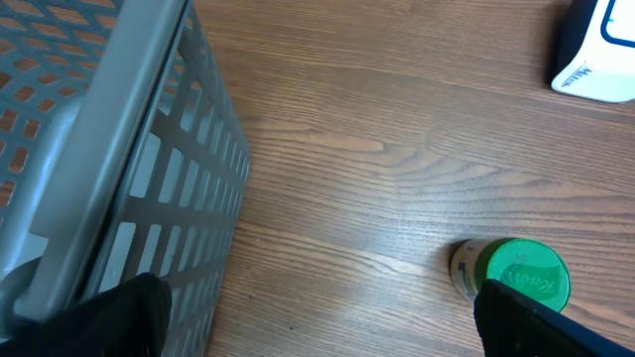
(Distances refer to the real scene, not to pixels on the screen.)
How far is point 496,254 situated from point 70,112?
0.442 m

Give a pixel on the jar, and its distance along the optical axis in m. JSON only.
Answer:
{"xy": [516, 273], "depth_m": 0.256}

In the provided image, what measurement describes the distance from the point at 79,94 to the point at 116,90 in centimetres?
33.6

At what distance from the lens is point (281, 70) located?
389 millimetres

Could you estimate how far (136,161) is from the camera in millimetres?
90

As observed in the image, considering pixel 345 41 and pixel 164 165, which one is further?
pixel 345 41

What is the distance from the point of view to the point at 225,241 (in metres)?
0.302

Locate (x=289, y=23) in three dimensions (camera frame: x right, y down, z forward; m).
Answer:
(-0.037, -0.196, 0.402)

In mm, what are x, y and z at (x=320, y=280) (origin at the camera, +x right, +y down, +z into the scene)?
(2, 107, 342)

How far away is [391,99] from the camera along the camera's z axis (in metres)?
0.377

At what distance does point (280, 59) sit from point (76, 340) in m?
0.375

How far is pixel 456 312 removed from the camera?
13.02 inches

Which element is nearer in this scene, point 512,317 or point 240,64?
point 512,317

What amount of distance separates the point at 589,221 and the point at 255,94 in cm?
39.7

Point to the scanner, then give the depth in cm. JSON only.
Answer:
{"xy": [601, 55], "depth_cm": 31.3}

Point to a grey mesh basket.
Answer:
(119, 149)

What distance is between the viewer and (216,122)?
0.686 feet

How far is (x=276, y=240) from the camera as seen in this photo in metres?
0.352

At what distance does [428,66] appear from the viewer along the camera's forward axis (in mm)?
383

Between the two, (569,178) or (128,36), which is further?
(569,178)
